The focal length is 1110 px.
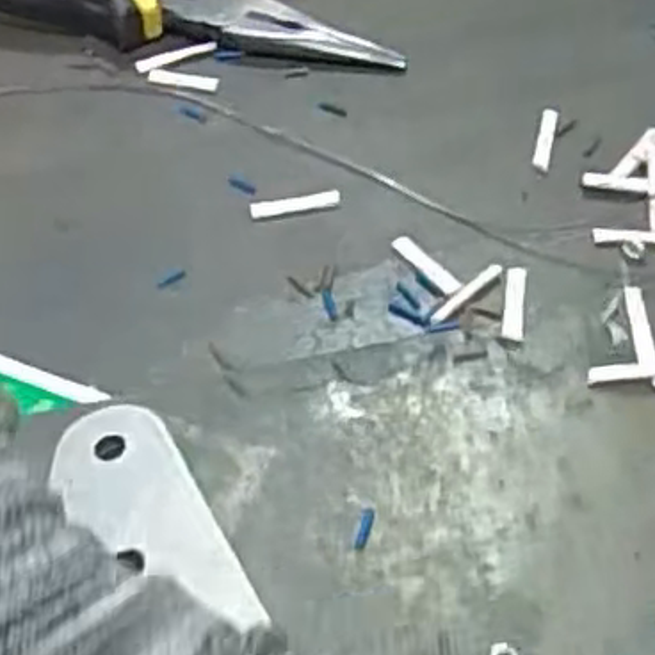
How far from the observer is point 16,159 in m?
0.385

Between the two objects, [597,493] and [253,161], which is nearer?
[597,493]

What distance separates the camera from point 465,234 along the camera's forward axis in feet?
1.142

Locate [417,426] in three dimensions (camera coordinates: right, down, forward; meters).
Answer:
(0.024, 0.026, 0.306)

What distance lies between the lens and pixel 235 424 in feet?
1.021

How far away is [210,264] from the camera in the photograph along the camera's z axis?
13.70 inches

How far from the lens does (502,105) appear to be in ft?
1.272

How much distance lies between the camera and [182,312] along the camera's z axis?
1.106ft

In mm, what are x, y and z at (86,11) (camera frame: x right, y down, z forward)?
(-91, -119, 412)

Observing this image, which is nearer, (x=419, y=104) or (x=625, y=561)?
(x=625, y=561)

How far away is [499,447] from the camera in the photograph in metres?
0.301

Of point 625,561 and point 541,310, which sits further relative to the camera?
point 541,310

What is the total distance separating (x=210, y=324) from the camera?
334 mm

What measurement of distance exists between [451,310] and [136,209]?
11.1 centimetres

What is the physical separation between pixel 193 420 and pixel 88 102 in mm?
147

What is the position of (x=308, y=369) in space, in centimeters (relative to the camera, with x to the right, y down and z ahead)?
(-0.5, 1.1, 32.1)

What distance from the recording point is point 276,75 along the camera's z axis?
1.323 ft

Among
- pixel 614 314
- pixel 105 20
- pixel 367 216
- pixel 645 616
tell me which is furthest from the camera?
pixel 105 20

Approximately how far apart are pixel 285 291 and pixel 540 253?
3.12 inches

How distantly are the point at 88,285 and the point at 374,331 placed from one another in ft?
0.299

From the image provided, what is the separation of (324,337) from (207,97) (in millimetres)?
117

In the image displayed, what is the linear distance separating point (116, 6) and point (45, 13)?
31 millimetres

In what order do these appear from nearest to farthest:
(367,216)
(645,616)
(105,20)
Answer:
1. (645,616)
2. (367,216)
3. (105,20)
